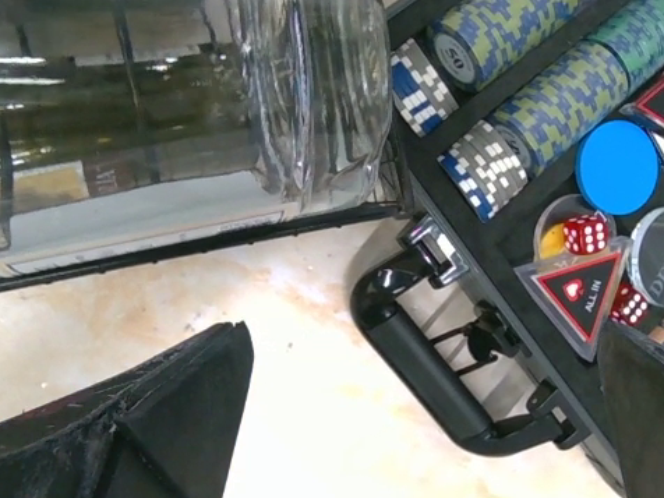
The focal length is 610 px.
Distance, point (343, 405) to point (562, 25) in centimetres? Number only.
23.4
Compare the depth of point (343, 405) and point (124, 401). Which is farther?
point (343, 405)
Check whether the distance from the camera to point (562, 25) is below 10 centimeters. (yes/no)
No
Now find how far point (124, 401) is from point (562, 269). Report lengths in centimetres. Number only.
25.4
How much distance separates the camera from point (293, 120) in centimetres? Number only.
14.4
